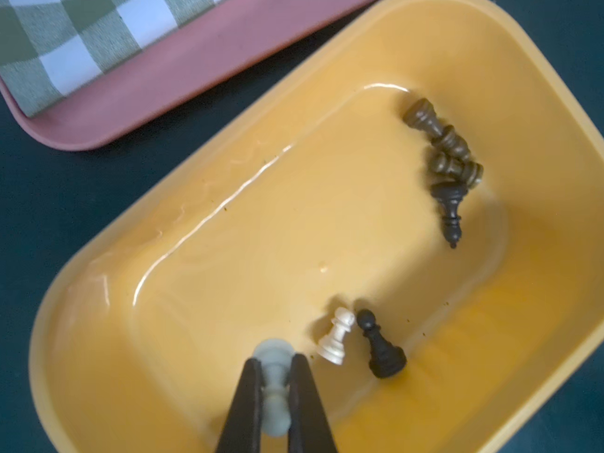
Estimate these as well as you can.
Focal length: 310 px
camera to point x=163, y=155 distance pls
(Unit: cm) Roughly 17.5 centimetres.
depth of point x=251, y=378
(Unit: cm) About 8.6 centimetres from the camera.
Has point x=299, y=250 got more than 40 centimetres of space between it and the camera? nope
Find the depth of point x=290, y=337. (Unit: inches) About 7.5 inches from the camera.
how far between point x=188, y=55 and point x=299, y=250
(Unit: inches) I'd say 4.9 inches.
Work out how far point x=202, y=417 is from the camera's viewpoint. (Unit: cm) It's about 18.1 centimetres away.
